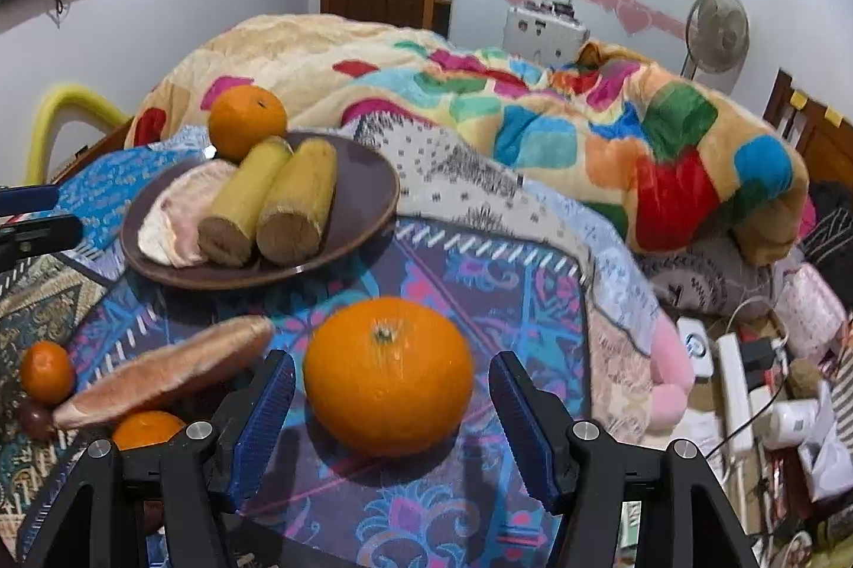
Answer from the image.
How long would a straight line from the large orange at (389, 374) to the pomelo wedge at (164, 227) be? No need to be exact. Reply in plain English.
roughly 7in
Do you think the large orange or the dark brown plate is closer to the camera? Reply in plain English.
The large orange, it seems.
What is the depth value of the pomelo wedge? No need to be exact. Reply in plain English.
Looks like 7in.
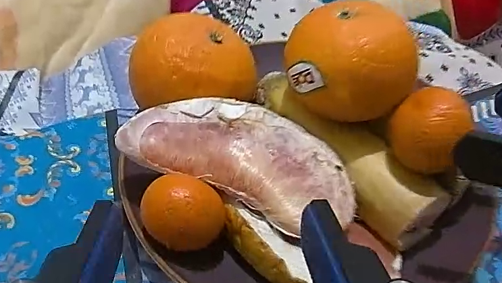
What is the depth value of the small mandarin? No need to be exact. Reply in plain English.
Looks like 6in.
